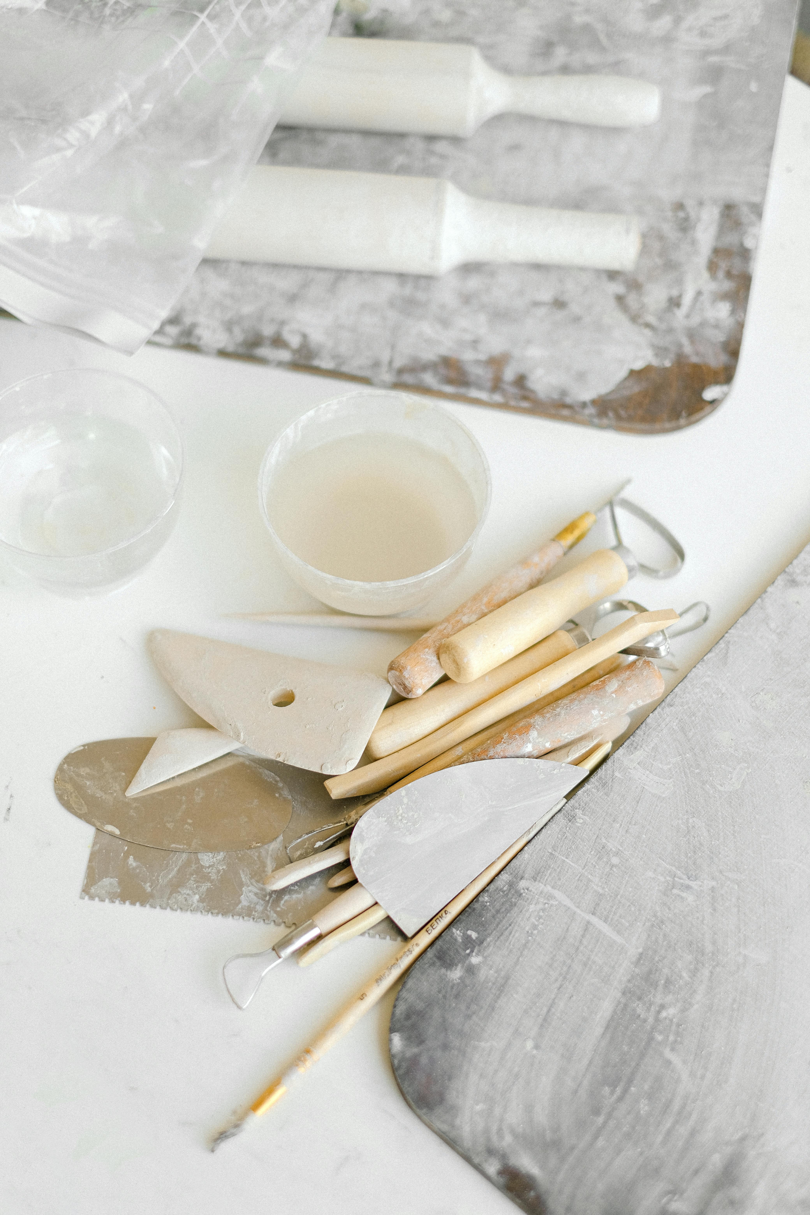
[request] Let me know whether the plaster-covered rolling pin @ (406, 227) is farther from the camera than 300mm.
A: No
B: Yes
[reply] B
[request] Find the distance between the surface at (297, 18) and the camera.
A: 1062mm
B: 590mm
[reply] B
[request] So how far away from us is the surface at (71, 474) in this picture?
A: 271mm
B: 1187mm
C: 567mm
D: 2482mm
[reply] C
